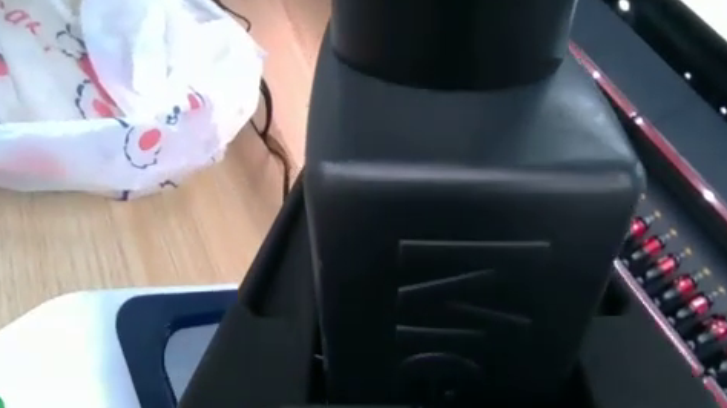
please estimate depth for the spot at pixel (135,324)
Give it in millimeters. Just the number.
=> 144
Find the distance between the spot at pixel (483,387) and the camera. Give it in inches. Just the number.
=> 3
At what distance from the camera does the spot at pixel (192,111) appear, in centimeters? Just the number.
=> 26
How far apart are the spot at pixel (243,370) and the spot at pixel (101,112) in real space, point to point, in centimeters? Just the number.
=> 29
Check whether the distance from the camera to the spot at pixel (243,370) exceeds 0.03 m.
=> yes
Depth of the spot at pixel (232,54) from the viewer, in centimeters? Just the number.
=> 37
